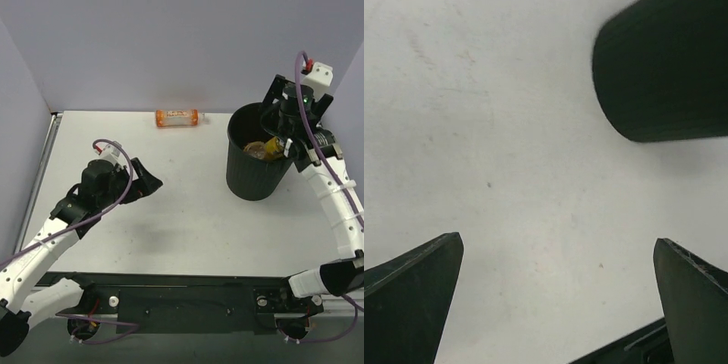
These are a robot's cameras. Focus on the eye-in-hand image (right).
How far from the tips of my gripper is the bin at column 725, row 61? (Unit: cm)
About 27.2 centimetres from the bin at column 725, row 61.

